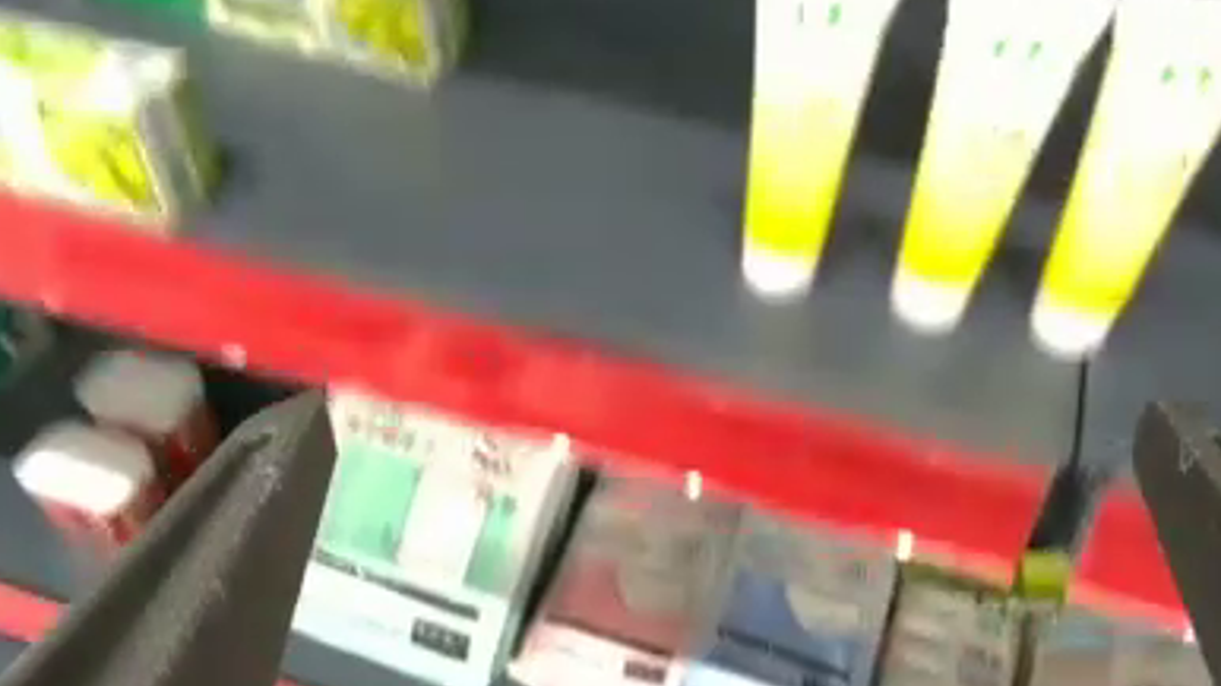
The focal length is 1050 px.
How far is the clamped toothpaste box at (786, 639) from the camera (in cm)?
70.4
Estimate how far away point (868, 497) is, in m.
0.347
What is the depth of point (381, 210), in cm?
40.1
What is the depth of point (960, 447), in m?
0.337
